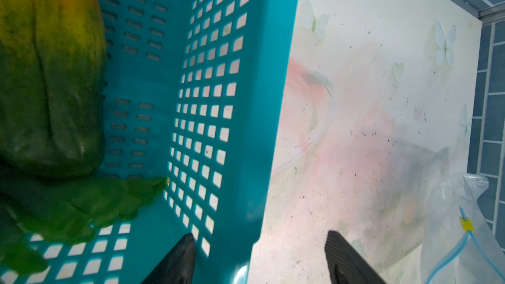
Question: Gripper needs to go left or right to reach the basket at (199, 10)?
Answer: left

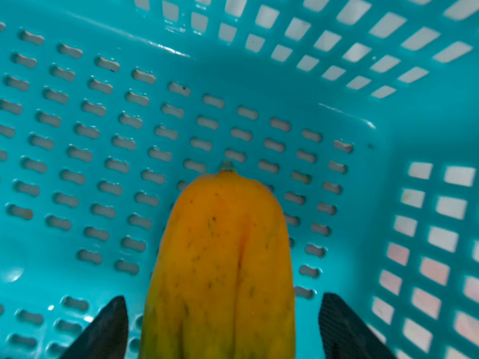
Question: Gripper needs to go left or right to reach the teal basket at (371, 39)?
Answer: right

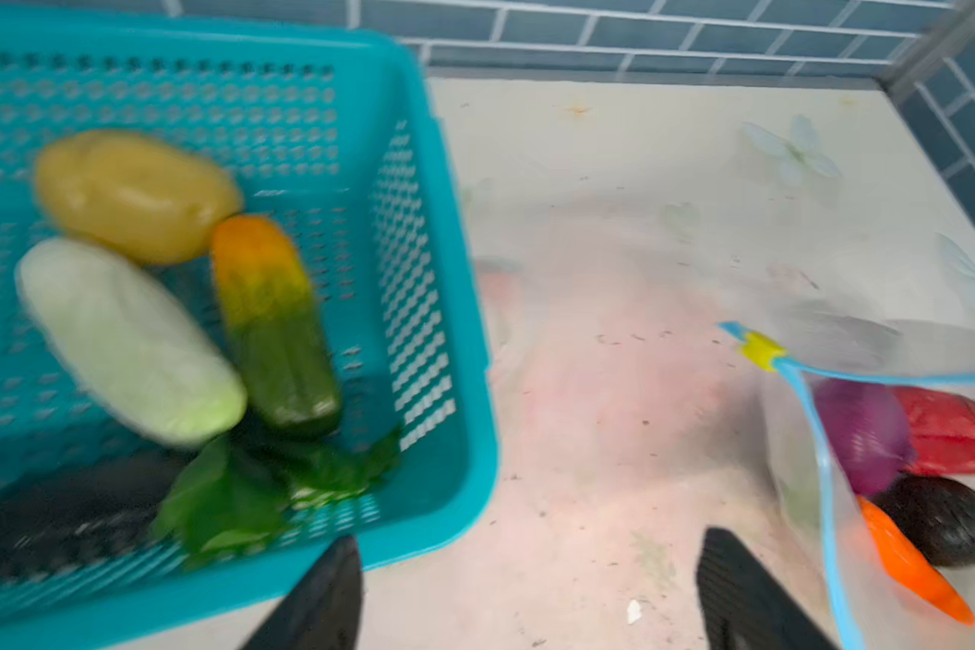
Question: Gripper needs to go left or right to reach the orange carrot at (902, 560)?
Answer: right

